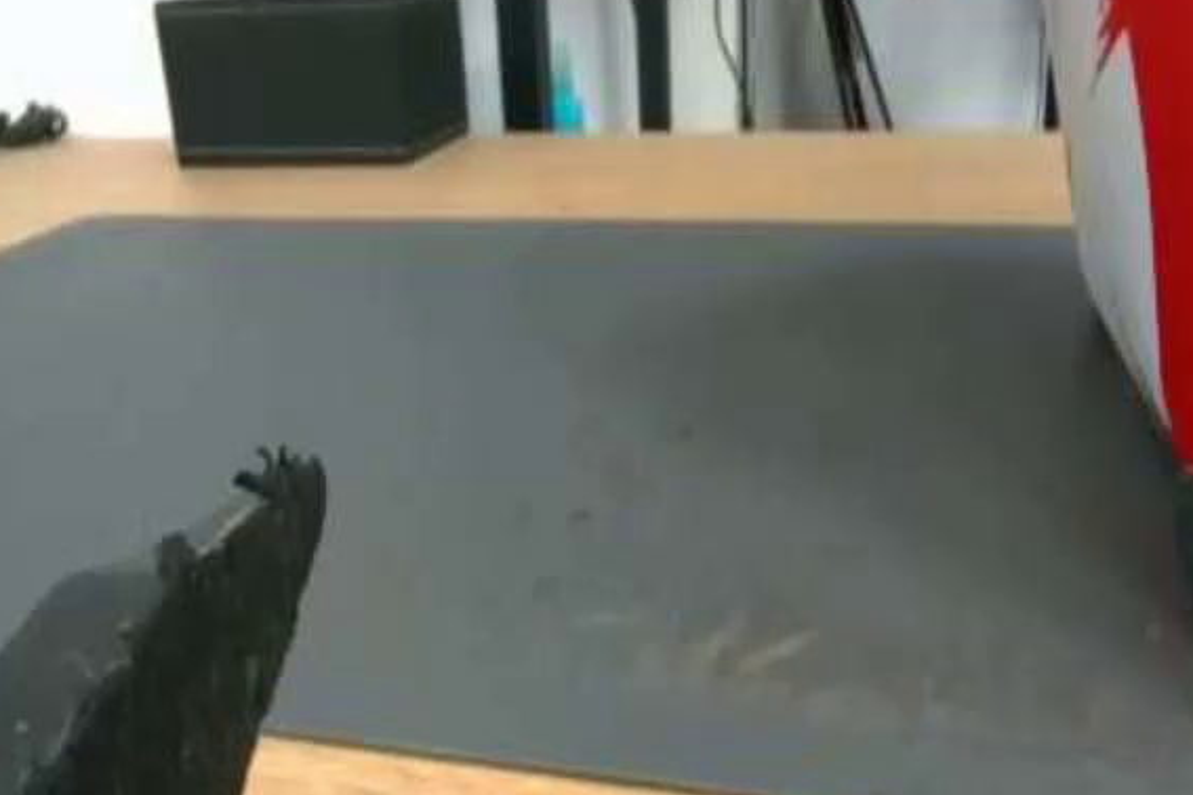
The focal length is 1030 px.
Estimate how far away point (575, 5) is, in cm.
125.8
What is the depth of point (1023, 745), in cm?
23.5
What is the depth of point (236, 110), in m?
0.788
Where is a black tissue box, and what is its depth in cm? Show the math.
Location: (341, 74)
Edge pixels: (167, 86), (461, 67)
Size in the image = sqrt((461 - 167)^2 + (86 - 67)^2) = 295 px
True size: about 22.5 cm
Distance from the camera = focal length * true size / size in the image = 1030 * 22.5 / 295 = 78.6 cm
